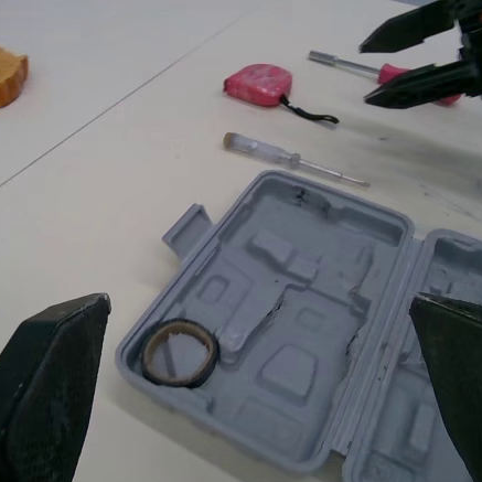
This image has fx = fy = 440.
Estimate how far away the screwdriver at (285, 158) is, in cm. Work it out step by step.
Real size ≈ 13.0 cm
Endpoints: (223, 138), (368, 186)
Apparent size = √((368 − 223)² + (186 − 138)²) = 153 px
Depth = focal length × real size ÷ apparent size = 440 × 13.0 ÷ 153 = 37.4 cm
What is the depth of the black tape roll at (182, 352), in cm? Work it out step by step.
Real size ≈ 4.2 cm
Endpoints: (140, 350), (218, 355)
Apparent size = √((218 − 140)² + (355 − 350)²) = 78 px
Depth = focal length × real size ÷ apparent size = 440 × 4.2 ÷ 78 = 23.7 cm
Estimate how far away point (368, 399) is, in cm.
21.5
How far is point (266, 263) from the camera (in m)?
0.287
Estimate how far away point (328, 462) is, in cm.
21.2
